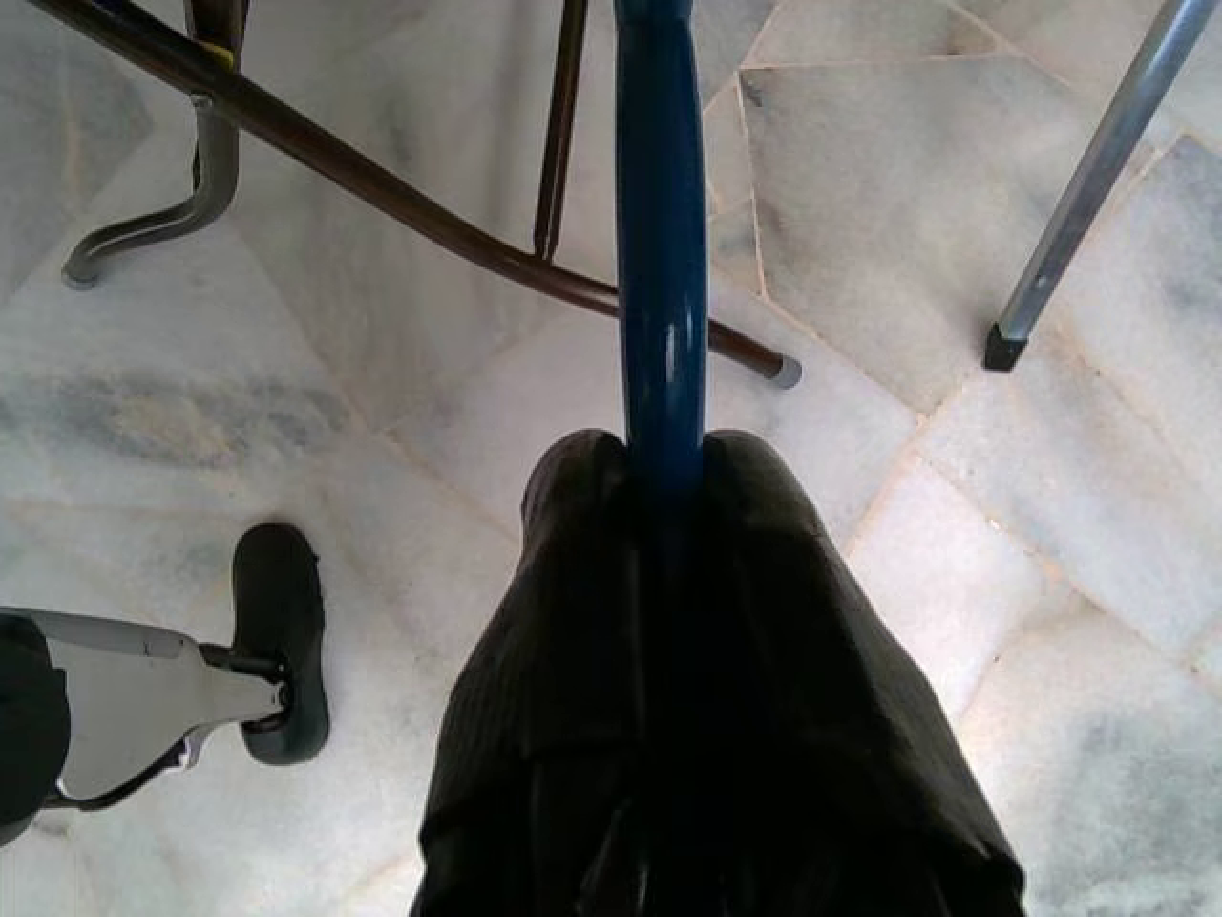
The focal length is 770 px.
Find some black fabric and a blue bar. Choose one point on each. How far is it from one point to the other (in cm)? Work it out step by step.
Black fabric: pixel (35, 730), depth ≈ 31.2 cm
Blue bar: pixel (659, 151), depth ≈ 8.2 cm
Offset in the image plane ≈ 28.2 cm
Depth offset = 31.2 − 8.2 = 23.0 cm
Straight-line distance = √(offset in the image plane² + depth offset²) = √(28.2² + 23.0²) = 36.4 cm
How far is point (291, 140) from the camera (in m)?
0.367
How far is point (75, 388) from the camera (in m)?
0.641
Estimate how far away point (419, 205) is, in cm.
42.9
